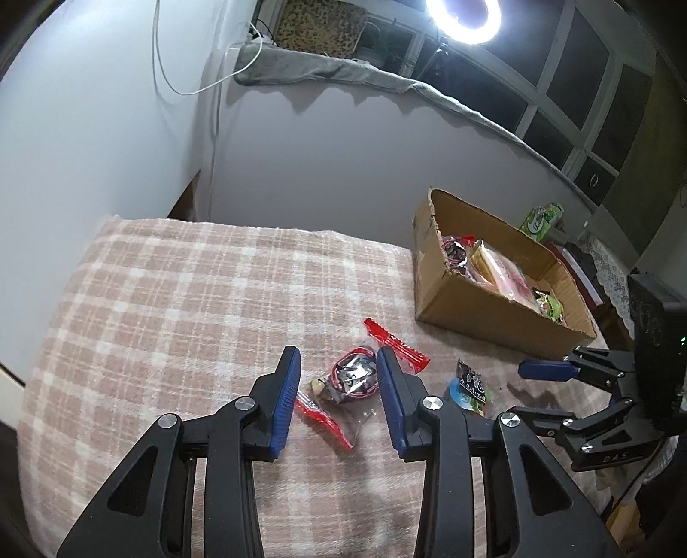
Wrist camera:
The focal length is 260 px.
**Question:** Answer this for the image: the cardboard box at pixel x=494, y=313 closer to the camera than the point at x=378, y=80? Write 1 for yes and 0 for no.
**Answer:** 1

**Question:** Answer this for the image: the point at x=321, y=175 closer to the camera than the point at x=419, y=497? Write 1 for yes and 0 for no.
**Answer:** 0

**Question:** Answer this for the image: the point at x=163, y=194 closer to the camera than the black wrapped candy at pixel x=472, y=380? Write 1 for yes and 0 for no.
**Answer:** 0

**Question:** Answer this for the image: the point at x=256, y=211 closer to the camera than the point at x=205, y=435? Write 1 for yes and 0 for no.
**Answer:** 0

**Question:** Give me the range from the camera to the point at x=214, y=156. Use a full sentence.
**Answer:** In camera coordinates, the point at x=214, y=156 has a depth of 55.5 centimetres.

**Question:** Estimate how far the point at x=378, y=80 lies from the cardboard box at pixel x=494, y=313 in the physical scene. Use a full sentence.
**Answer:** The point at x=378, y=80 lies at a distance from the cardboard box at pixel x=494, y=313 of about 55.5 centimetres.

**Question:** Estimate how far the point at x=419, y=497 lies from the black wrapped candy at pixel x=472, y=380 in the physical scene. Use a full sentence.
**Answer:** The vector from the black wrapped candy at pixel x=472, y=380 to the point at x=419, y=497 has a length of 9.8 centimetres.

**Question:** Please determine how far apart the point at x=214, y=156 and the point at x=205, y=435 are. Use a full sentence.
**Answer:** The 3D distance between the point at x=214, y=156 and the point at x=205, y=435 comes to 67.1 centimetres.

